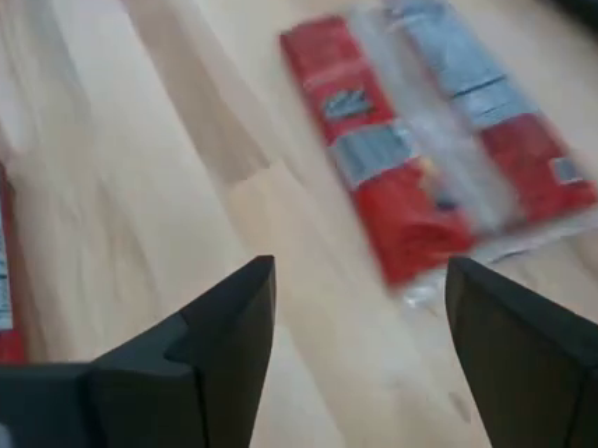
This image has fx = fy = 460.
Operator: In this wrist-cam shot, is the red popcorn packet at (468, 184) right of the fingers?
Robot: yes
Operator: Estimate how far from the lens the red popcorn packet at (468, 184) is. I need it in inches. Roughly is fine.
Robot: Approximately 8 inches.
